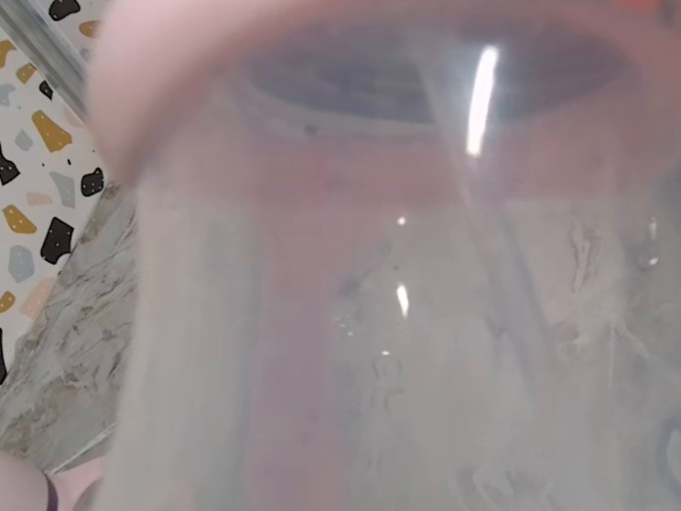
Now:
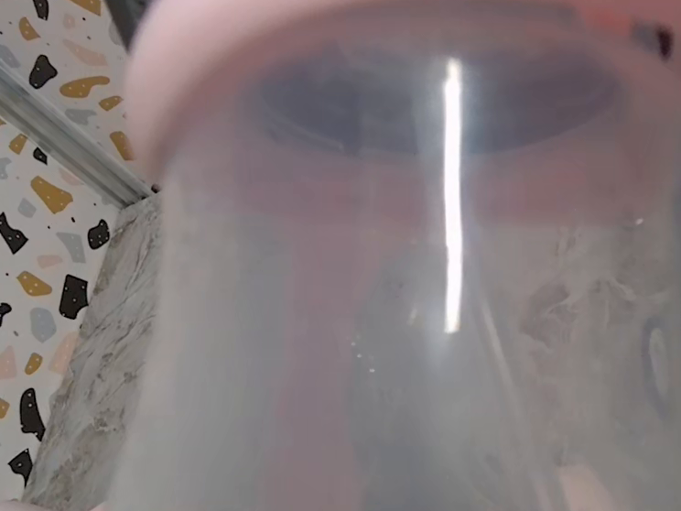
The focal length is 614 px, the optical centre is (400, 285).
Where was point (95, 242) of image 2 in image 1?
[88, 189]
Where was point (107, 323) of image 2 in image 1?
[91, 275]
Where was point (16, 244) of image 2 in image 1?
[6, 176]
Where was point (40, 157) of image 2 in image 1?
[46, 91]
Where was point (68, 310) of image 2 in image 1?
[49, 254]
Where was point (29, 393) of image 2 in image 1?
out of view
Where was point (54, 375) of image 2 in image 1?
[25, 319]
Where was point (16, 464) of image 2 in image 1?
out of view
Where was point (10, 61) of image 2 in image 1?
out of view
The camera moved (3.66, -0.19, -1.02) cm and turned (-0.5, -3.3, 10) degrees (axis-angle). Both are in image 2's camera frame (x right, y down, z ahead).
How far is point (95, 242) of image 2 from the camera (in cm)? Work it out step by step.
Same point in image 1: (88, 189)
Lens distortion: small
With the camera's turn undone = (88, 189) rotated by (0.5, 3.3, -10) degrees = (119, 237)
Shift in x = 119 - 95 = 24 px
Pixels from centre = 119 - 400 = -281 px
Depth = (focal length * move right - pixels from centre * move ahead) / shift = (614 * 3.66 - (-281) * (-1.02)) / 24 = (2247.24 - 286.62) / 24 = 1960.62 / 24 = 81.7 cm
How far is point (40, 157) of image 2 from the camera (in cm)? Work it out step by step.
Same point in image 1: (46, 91)
Lens distortion: small, but non-square pixels can throw off triangulation
Depth by eye ~ 77.9 cm
